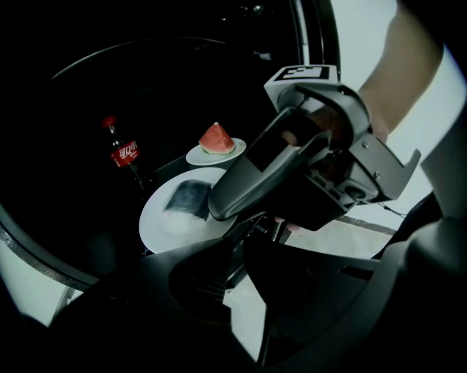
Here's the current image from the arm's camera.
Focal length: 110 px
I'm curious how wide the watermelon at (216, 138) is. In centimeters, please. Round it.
Around 6 cm across.
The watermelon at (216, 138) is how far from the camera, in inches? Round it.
9 in from the camera.
